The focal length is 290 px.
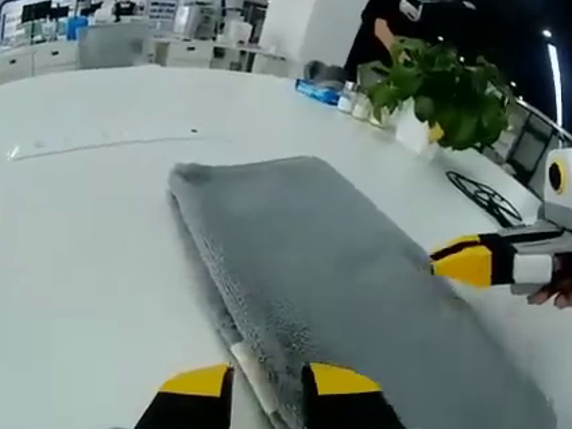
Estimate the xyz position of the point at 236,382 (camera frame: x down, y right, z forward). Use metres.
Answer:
(0.081, -0.024, 0.120)

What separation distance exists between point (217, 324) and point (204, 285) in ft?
0.097

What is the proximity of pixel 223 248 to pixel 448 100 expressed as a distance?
572 mm

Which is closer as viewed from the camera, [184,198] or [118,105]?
[184,198]

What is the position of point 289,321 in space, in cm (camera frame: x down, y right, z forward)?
(5.5, 0.2, 14.0)

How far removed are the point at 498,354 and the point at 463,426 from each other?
0.283 feet

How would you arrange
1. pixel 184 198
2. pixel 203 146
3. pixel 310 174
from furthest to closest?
pixel 203 146 → pixel 310 174 → pixel 184 198

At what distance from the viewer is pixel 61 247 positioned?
0.151 metres

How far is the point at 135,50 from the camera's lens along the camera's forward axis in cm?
173.4

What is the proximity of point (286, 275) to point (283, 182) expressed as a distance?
107mm

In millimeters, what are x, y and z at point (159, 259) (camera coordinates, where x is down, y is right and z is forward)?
(28, -82, 172)

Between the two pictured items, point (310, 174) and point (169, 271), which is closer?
point (169, 271)

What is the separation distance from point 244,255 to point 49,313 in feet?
0.415

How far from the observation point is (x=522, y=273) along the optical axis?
150mm

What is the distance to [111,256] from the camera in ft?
0.525

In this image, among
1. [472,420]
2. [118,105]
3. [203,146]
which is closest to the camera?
[472,420]

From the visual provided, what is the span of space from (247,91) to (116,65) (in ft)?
5.634

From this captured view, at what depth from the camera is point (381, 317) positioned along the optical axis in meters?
0.158

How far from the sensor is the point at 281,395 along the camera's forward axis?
113 millimetres

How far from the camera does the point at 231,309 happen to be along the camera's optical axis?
14.4 centimetres

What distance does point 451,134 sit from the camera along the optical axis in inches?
20.12

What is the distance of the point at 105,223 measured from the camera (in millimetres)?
182

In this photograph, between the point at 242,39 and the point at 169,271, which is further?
the point at 242,39
